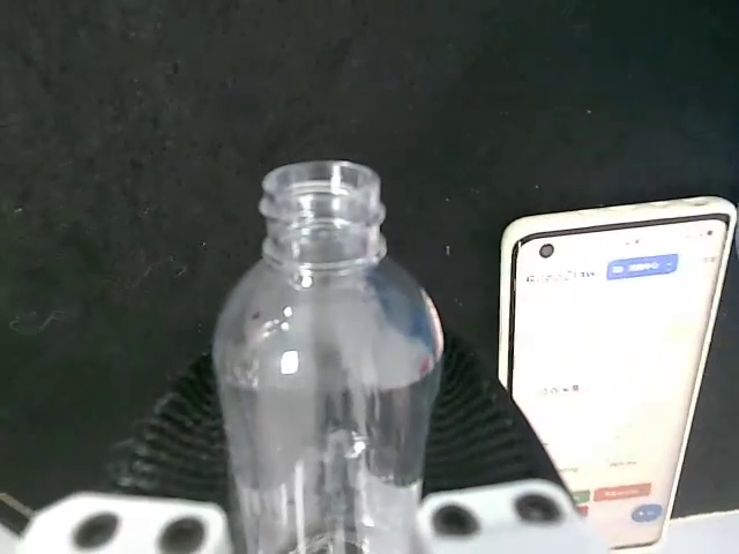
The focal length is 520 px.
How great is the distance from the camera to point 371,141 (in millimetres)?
160

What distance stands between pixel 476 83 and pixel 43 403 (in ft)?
0.62

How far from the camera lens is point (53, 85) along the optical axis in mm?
149

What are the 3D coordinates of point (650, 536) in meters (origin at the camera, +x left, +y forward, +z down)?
(-0.128, 0.233, 0.118)

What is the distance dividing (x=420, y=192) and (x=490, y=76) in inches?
1.54

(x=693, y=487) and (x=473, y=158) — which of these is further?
(x=693, y=487)

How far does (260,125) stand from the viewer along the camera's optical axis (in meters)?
0.16

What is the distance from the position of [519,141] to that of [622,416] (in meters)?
0.12

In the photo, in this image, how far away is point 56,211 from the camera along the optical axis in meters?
0.17

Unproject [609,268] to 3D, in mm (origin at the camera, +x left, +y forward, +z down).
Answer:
(-82, 176, -1)

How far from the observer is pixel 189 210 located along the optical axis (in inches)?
6.56

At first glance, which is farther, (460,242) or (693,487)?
(693,487)

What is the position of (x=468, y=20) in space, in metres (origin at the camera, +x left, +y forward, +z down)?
(-0.029, 0.146, -0.070)

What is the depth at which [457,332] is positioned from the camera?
19.0 centimetres

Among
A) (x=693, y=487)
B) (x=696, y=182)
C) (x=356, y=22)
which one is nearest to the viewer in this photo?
(x=356, y=22)

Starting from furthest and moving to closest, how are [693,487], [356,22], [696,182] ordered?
[693,487] > [696,182] > [356,22]

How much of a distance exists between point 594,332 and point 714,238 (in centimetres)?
4.9

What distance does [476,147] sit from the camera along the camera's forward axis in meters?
0.16

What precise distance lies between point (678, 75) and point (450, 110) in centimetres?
6.8

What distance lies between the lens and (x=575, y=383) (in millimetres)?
195

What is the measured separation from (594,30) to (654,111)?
32 millimetres

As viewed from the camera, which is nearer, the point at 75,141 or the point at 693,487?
the point at 75,141

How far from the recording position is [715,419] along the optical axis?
214 millimetres
